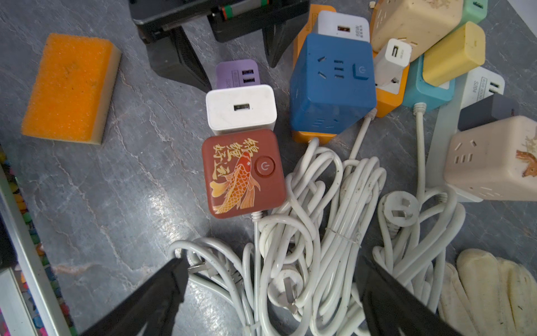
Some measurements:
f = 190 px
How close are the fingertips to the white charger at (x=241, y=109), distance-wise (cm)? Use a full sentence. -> The gap between the jaw tips and the white charger at (x=241, y=109) is about 10.4 centimetres.
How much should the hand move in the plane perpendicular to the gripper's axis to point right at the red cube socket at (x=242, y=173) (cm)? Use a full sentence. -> The lateral and vertical move bringing the gripper in line with the red cube socket at (x=242, y=173) is 1.9 centimetres left and 2.4 centimetres up.
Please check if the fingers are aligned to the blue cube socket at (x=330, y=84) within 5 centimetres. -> No.
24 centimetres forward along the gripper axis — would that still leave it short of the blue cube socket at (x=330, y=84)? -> No.
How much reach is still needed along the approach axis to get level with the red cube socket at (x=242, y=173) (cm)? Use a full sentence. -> The fingertips would draw level with the red cube socket at (x=242, y=173) after a forward move of 5.4 centimetres.
